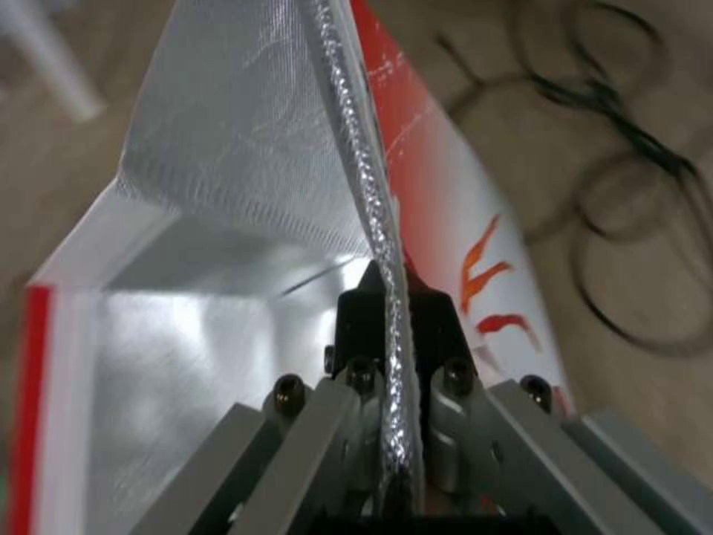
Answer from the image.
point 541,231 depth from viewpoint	0.55 meters
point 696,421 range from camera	0.41 meters
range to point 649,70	0.64 meters
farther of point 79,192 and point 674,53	Point 79,192
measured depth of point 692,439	0.40 meters
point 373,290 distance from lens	0.12 meters
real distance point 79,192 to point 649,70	1.14 meters
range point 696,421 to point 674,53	0.52 meters
